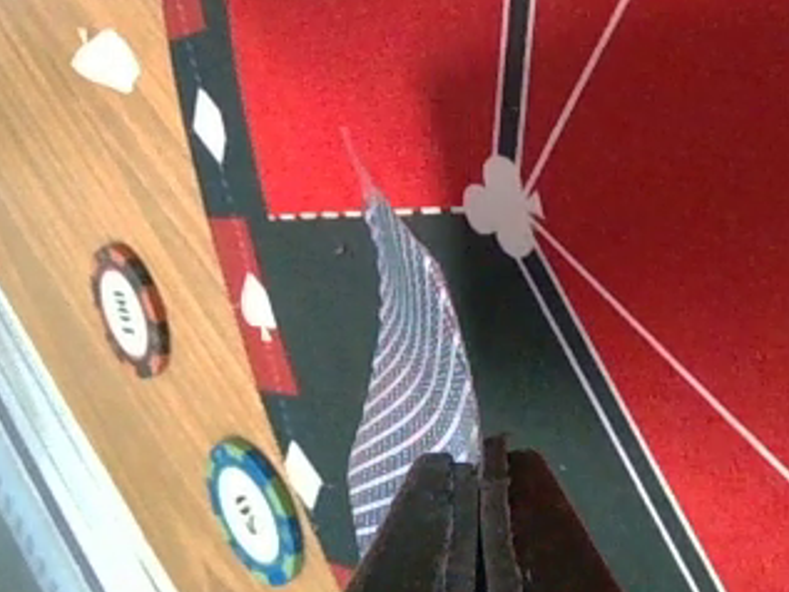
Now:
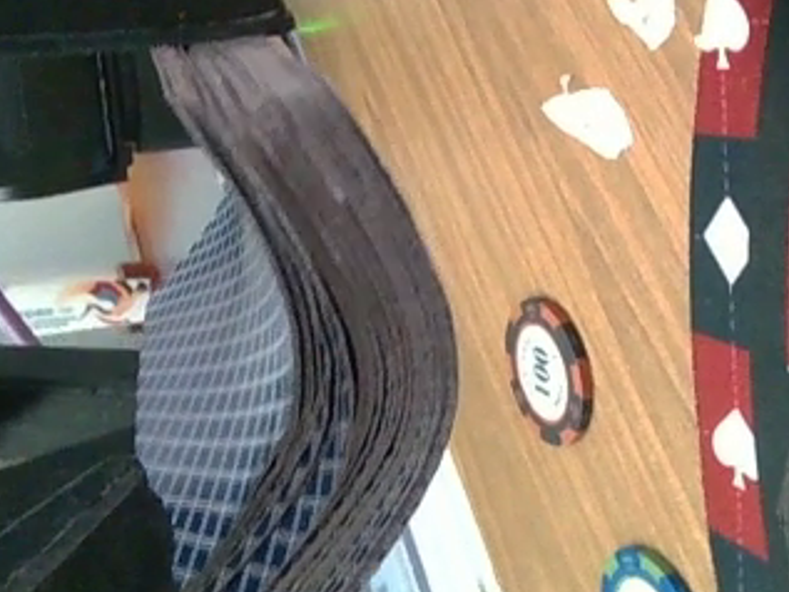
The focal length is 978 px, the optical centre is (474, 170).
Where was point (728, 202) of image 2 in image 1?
[201, 92]
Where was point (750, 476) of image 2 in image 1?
[271, 326]
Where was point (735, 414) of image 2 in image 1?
[249, 277]
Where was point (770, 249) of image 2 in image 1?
[235, 120]
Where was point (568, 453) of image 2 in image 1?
[162, 381]
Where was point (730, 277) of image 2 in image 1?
[218, 157]
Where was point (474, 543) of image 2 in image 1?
[121, 515]
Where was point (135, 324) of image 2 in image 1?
out of view
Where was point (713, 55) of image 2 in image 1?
out of view
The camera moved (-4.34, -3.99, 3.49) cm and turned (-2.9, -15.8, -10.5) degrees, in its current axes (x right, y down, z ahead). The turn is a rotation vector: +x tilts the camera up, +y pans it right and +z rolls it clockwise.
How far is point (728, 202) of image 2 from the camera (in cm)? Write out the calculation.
In image 1: (201, 92)
Lens distortion: small
Without the rotation = (201, 92) rotated by (2.9, 15.8, 10.5) degrees = (498, 23)
Parallax in x = 498 - 728 = -230 px
Pixels from centre = 498 - 474 = 24 px
Depth = (focal length × move right - pixels from centre × move ahead) / parallax = (978 × (-4.34) - 24 × 3.49) / (-230) = (-4244.52 - 83.76) / (-230) = -4328.28 / (-230) = 18.8 cm
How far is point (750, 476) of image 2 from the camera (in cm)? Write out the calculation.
In image 1: (271, 326)
Lens distortion: small
Without the rotation = (271, 326) rotated by (2.9, 15.8, 10.5) degrees = (523, 259)
Parallax in x = 523 - 750 = -227 px
Pixels from centre = 523 - 474 = 49 px
Depth = (focal length × move right - pixels from centre × move ahead) / parallax = (978 × (-4.34) - 49 × 3.49) / (-227) = (-4244.52 - 171.01) / (-227) = -4415.53 / (-227) = 19.5 cm
